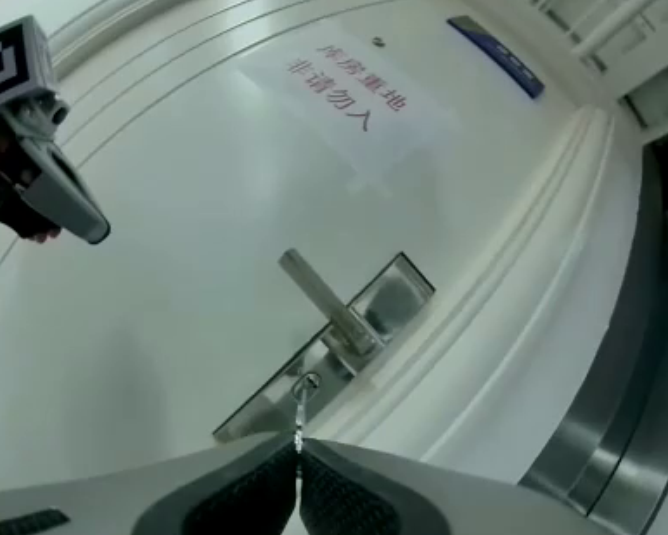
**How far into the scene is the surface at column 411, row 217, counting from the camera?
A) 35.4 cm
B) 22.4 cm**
A

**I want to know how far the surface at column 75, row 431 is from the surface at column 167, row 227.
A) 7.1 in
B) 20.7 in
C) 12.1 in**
C

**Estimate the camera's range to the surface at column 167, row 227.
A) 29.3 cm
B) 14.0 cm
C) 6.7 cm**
A

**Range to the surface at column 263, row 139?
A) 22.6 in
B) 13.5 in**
B

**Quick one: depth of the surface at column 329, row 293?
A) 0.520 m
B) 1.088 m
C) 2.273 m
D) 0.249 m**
D

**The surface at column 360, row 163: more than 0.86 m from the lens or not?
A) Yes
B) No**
B

